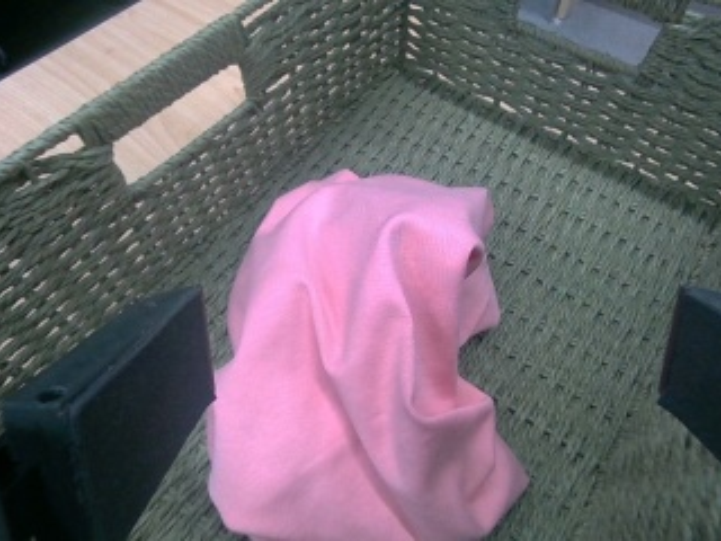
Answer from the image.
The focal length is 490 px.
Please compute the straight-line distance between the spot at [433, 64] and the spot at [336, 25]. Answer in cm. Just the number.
9
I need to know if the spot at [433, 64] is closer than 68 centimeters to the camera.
Yes
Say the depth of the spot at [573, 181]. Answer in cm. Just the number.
31
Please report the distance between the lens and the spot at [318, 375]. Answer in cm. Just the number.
17
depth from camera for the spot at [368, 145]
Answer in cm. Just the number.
34
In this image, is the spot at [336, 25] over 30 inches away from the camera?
No
